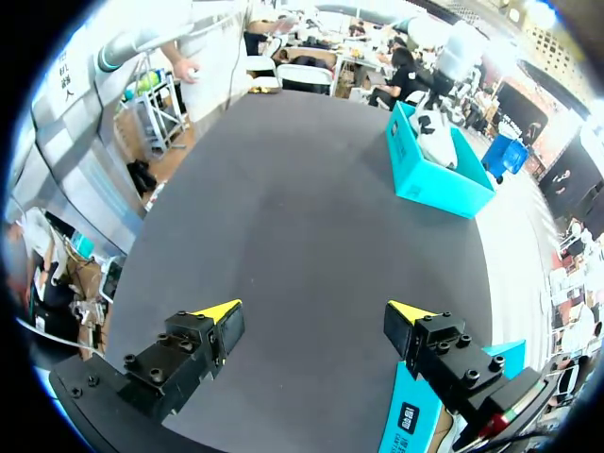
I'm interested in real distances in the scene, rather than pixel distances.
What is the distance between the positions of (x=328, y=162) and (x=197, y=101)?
768 mm

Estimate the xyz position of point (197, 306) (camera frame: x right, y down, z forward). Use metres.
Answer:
(-0.224, 0.141, 0.311)

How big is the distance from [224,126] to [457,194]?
2.566 feet

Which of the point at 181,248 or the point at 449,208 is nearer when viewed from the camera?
the point at 181,248

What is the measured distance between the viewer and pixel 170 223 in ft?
1.26

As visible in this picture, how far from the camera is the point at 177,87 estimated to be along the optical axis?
4.936 feet

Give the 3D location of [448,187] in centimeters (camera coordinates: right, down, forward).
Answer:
(35.0, -11.8, 42.7)

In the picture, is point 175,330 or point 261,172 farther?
point 261,172

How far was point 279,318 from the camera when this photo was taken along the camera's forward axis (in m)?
0.33

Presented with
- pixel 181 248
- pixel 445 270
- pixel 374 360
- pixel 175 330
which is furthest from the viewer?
pixel 445 270

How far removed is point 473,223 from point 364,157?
16.88 inches

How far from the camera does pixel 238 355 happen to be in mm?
282

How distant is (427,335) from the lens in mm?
63

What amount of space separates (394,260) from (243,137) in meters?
0.57

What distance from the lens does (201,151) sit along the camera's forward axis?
0.51 metres

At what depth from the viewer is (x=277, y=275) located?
366 mm

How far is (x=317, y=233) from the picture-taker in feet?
1.38

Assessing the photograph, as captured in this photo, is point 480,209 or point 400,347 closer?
point 400,347

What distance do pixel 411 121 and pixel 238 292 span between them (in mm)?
721

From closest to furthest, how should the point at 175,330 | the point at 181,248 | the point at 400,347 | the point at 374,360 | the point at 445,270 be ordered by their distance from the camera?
the point at 175,330 < the point at 400,347 < the point at 374,360 < the point at 181,248 < the point at 445,270

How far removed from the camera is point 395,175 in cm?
52.3

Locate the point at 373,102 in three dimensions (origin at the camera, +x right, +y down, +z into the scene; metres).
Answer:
(0.632, -1.417, 1.770)

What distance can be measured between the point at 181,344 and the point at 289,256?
0.33m
